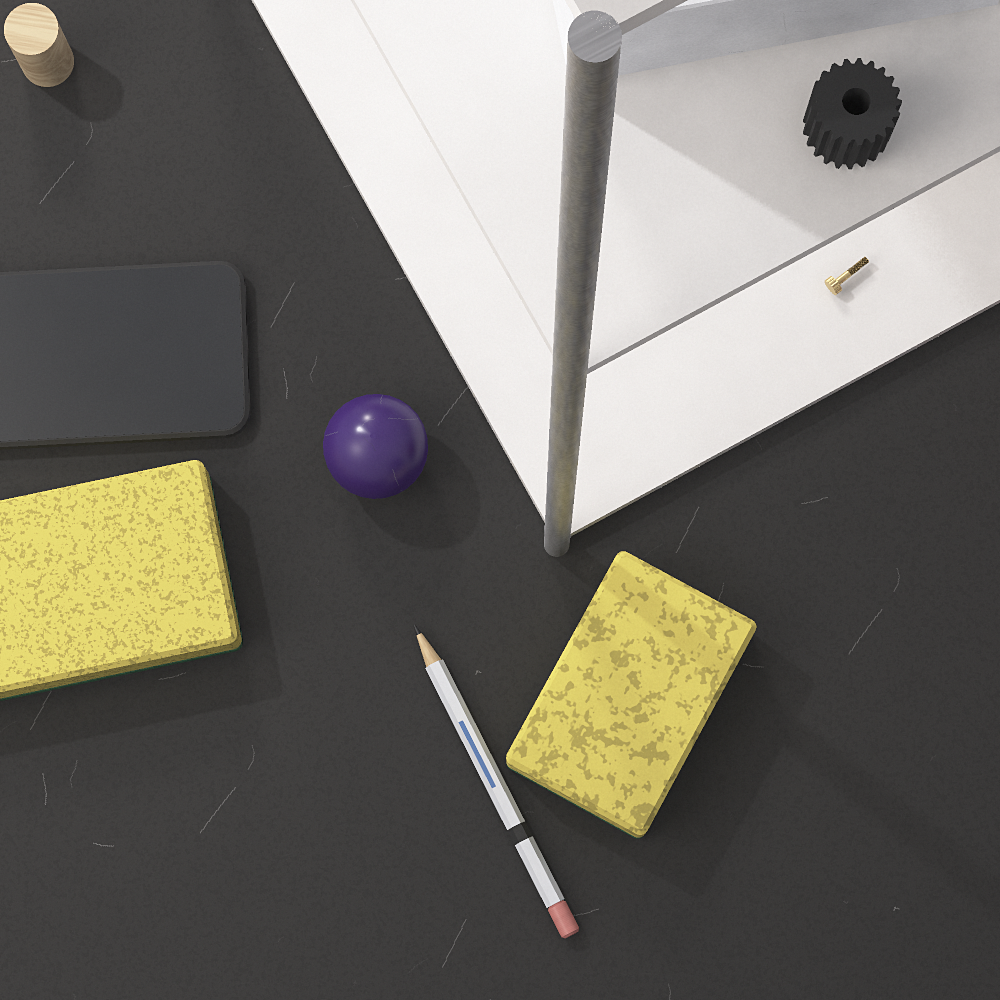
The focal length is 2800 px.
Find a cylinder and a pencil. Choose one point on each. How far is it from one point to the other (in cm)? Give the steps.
Cylinder: pixel (39, 44), depth ≈ 107.2 cm
Pencil: pixel (497, 789), depth ≈ 105.3 cm
Difference in the image plane ≈ 33.3 cm
Depth difference = 107.2 − 105.3 = 1.9 cm
Total distance = √(difference in the image plane² + depth difference²) = √(33.3² + 1.9²) = 33.4 cm
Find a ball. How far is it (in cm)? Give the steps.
Pixel: (375, 446)
Opposite edges: (323, 446), (427, 446)
Size in the image = 427 − 323 = 104 px
Real size ≈ 3.9 cm
Depth = focal length × real size / size in the image = 2800 × 3.9 / 104 = 105.0 cm
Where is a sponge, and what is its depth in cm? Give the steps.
Pixel: (630, 694)
Opposite edges: (571, 802), (689, 586)
Size in the image = √((689 − 571)² + (802 − 586)²) = 246 px
Real size ≈ 9.2 cm
Depth = focal length × real size / size in the image = 2800 × 9.2 / 246 = 104.7 cm
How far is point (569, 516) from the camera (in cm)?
99.4
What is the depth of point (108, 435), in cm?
107.6
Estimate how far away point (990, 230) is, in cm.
108.8
